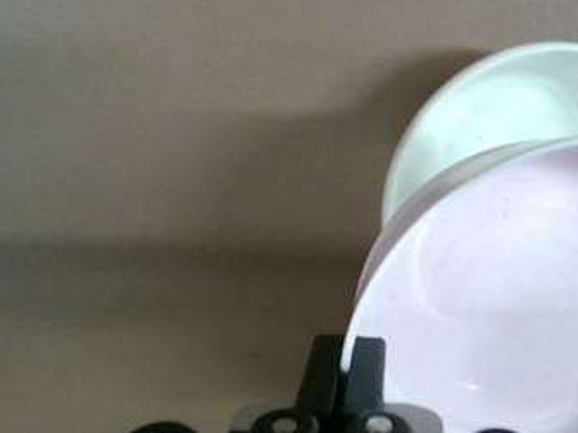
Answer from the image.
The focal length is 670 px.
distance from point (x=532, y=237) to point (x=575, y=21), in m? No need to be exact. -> 0.11
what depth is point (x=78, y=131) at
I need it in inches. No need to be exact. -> 10
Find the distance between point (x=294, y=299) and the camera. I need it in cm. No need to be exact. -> 27
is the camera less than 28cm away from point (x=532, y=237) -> yes
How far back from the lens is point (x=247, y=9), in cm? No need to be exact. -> 24
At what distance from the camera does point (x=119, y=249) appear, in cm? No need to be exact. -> 27
